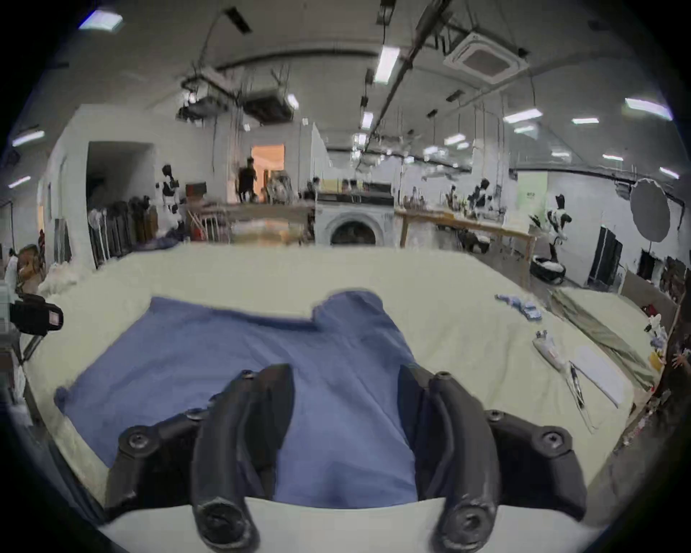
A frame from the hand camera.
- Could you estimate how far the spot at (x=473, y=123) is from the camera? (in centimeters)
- 466.0 centimeters
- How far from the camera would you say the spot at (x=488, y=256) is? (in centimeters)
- 357.4 centimeters
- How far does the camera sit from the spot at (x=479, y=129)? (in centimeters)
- 443.3 centimeters
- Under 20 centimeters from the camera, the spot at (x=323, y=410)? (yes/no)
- No
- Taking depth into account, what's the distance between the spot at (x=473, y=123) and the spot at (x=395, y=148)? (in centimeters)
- 337.7 centimeters
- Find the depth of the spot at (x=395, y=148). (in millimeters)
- 7221 millimeters
